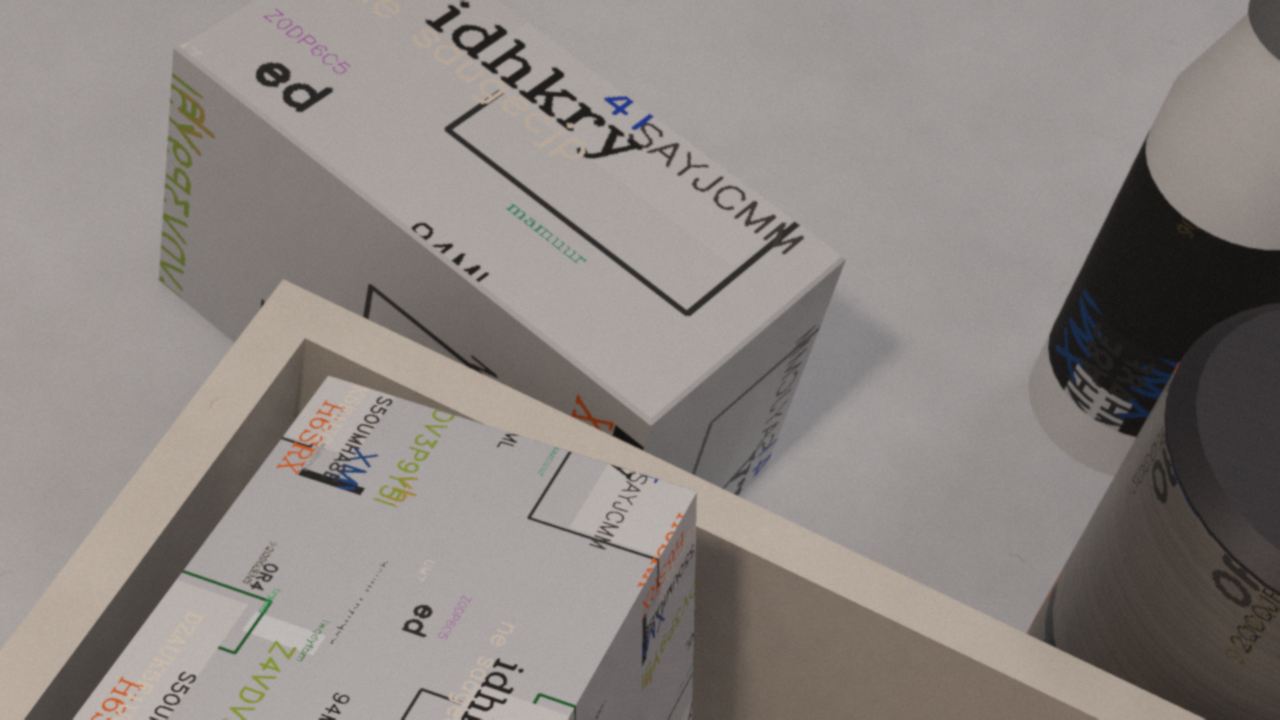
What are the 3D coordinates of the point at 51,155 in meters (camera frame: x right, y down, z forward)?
(-0.134, -0.046, 0.576)

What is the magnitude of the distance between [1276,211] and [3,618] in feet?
0.870

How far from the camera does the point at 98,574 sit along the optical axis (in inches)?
16.63

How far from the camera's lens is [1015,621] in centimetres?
54.6

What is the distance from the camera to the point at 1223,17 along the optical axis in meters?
0.684

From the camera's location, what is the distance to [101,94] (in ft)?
1.938

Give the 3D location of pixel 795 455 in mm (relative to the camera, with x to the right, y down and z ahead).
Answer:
(34, 21, 563)

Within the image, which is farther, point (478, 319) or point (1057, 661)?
point (478, 319)

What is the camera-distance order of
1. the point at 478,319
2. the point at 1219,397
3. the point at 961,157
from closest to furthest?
the point at 1219,397, the point at 478,319, the point at 961,157

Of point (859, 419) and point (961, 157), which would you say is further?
point (961, 157)

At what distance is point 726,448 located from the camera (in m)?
0.520

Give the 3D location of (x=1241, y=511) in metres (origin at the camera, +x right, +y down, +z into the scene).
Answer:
(0.102, 0.026, 0.431)

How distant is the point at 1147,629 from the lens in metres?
0.457

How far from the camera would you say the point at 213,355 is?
1.803 ft

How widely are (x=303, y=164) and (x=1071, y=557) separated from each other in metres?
0.169

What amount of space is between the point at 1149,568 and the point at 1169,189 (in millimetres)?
99

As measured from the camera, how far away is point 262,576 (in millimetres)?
398

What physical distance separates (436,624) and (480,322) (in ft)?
0.348

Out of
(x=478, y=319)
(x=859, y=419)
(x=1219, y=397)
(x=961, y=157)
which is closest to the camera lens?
(x=1219, y=397)

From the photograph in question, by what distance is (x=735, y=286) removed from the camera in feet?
1.612

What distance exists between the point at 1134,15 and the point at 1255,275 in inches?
6.82

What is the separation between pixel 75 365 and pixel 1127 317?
225 mm
